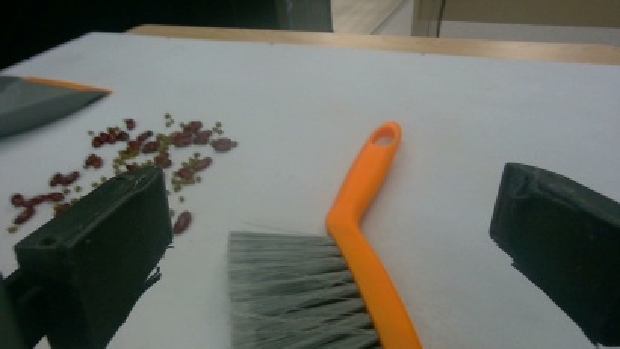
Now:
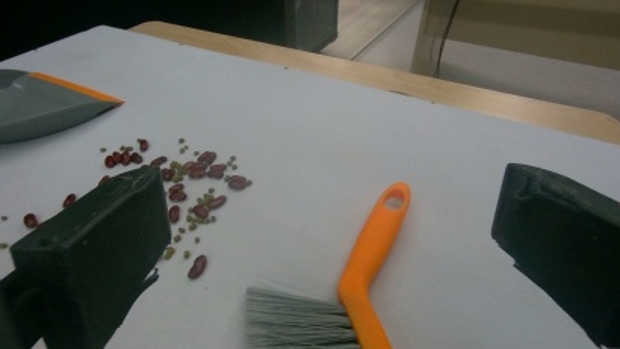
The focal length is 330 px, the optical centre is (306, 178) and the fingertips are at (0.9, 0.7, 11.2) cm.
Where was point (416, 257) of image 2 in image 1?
[411, 189]
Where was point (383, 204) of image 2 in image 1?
[372, 143]
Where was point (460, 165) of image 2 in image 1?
[454, 103]
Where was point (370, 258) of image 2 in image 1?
[361, 191]
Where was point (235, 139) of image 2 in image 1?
[220, 108]
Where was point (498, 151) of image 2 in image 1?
[494, 87]
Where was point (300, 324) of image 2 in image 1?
[285, 257]
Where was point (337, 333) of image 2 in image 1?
[325, 262]
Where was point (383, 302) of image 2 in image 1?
[377, 235]
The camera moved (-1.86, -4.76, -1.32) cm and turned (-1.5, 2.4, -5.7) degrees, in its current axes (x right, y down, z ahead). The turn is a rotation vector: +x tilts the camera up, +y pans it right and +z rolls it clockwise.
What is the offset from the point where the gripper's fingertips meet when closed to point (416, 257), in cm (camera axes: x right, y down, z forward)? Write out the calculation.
Same point in image 1: (411, 189)
Lens distortion: small
Without the rotation = (411, 189) rotated by (1.5, -2.4, 5.7) degrees = (395, 190)
Shift in y = 190 − 257 = -67 px
Pixels from centre = 190 − 178 = 12 px
Depth = (focal length × move down − pixels from centre × move ahead) / shift = (330 × (-4.76) − 12 × (-1.32)) / (-67) = (-1570.8 − (-15.84)) / (-67) = -1554.96 / (-67) = 23.2 cm
Right of the camera = (x − centre x) × depth / focal length = (416 − 306) × 23.2 / 330 = 7.7 cm
Down from the camera = (y − centre y) × depth / focal length = (257 − 178) × 23.2 / 330 = 5.6 cm
Offset = (right, down, depth) − fingertips = (7.7, 5.6, 23.2) − (0.9, 0.7, 11.2) = (6.8, 4.9, 12.0) cm
Is that point where the fingertips would close? no
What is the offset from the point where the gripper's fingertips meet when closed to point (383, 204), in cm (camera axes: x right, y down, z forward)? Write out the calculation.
Same point in image 1: (372, 143)
Lens distortion: small
Without the rotation = (372, 143) rotated by (1.5, -2.4, 5.7) degrees = (361, 141)
Shift in y = 141 − 204 = -63 px
Pixels from centre = 141 − 178 = -37 px
Depth = (focal length × move down − pixels from centre × move ahead) / shift = (330 × (-4.76) − (-37) × (-1.32)) / (-63) = (-1570.8 − 48.84) / (-63) = -1619.64 / (-63) = 25.7 cm
Right of the camera = (x − centre x) × depth / focal length = (383 − 306) × 25.7 / 330 = 6.0 cm
Down from the camera = (y − centre y) × depth / focal length = (204 − 178) × 25.7 / 330 = 2.0 cm
Offset = (right, down, depth) − fingertips = (6.0, 2.0, 25.7) − (0.9, 0.7, 11.2) = (5.1, 1.3, 14.5) cm
Is that point where the fingertips would close? no
